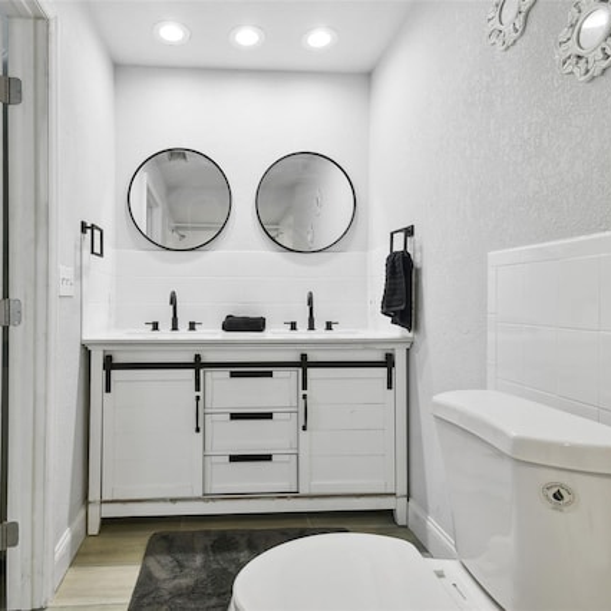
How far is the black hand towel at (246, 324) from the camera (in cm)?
255.5
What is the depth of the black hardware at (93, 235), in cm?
221.9
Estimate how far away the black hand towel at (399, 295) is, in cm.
213.9
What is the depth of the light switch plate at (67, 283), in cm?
180.5
